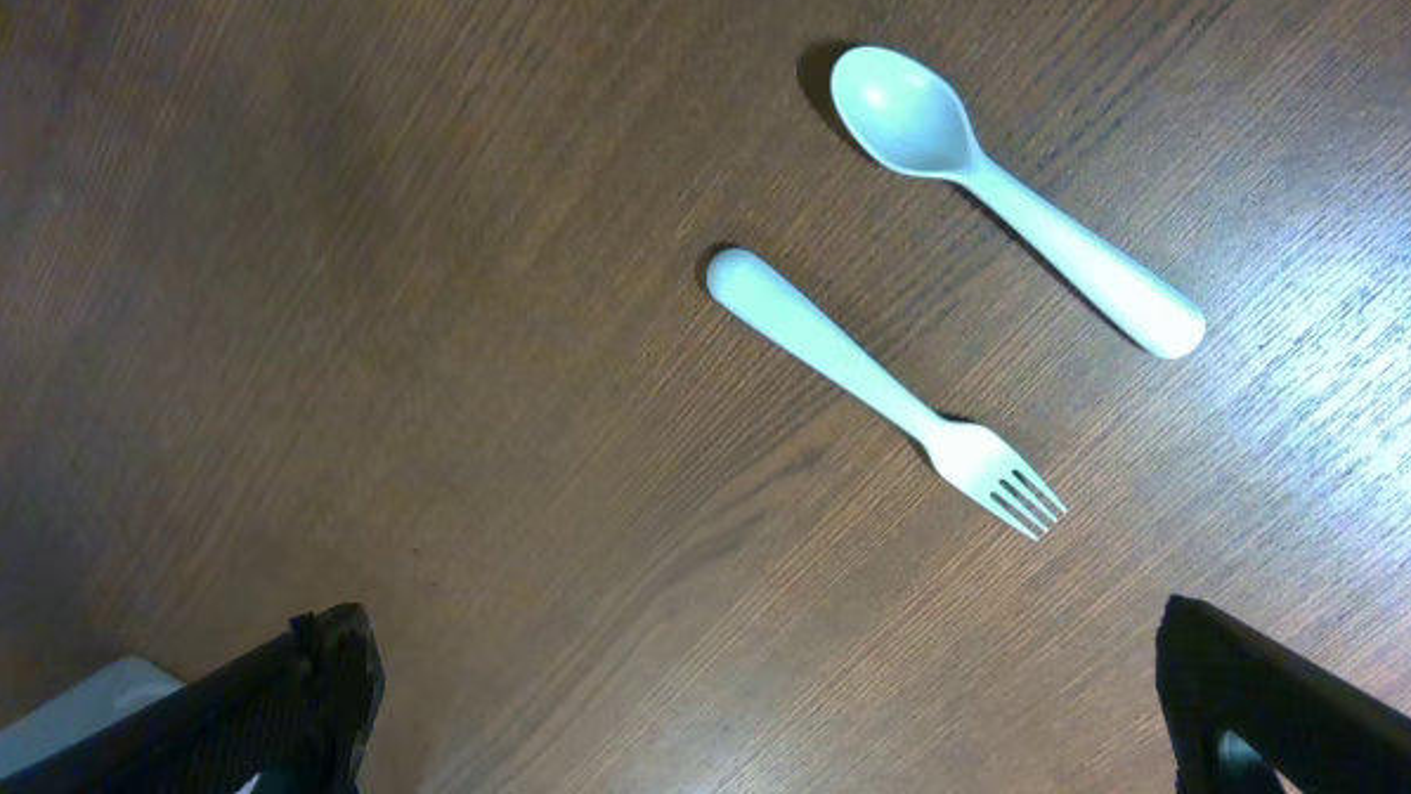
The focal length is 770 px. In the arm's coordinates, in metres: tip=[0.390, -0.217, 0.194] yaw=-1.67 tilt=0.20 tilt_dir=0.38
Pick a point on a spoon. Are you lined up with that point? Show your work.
Spoon: at (899, 105)
Going straight down, the gripper lands at: (801, 330)
Error right in the picture ≈ 0.031 m
Error up in the picture ≈ 0.079 m
Picture right, in the arm's axes = (cos(yaw), sin(yaw)) = (cos(-1.67), sin(-1.67)) = (-0.099, -0.995)
Picture up, in the arm's axes = (-sin(yaw), cos(yaw)) = (0.995, -0.099)
Move = error right * picture right + error up * picture up = 0.031 * (-0.099, -0.995) + 0.079 * (0.995, -0.099) = (0.076, -0.039) m
Goal = tip + move = (0.390, -0.217) + (0.076, -0.039) = (0.466, -0.256) m
Length of the move = sqrt(0.076^2 + (-0.039)^2) = 0.085 m
Lined up (within 0.02 m)? 0.085 >= 0.02, so no
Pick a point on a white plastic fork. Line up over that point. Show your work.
White plastic fork: at (972, 454)
Going straight down, the gripper lands at: (801, 330)
Error right in the picture ≈ 0.066 m
Error up in the picture ≈ -0.047 m
Picture right, in the arm's axes = (cos(yaw), sin(yaw)) = (cos(-1.67), sin(-1.67)) = (-0.099, -0.995)
Picture up, in the arm's axes = (-sin(yaw), cos(yaw)) = (0.995, -0.099)
Move = error right * picture right + error up * picture up = 0.066 * (-0.099, -0.995) + (-0.047) * (0.995, -0.099) = (-0.053, -0.061) m
Goal = tip + move = (0.390, -0.217) + (-0.053, -0.061) = (0.337, -0.278) m
Length of the move = sqrt((-0.053)^2 + (-0.061)^2) = 0.081 m
Lined up before moving (within 0.02 m)? 0.081 >= 0.02, so no
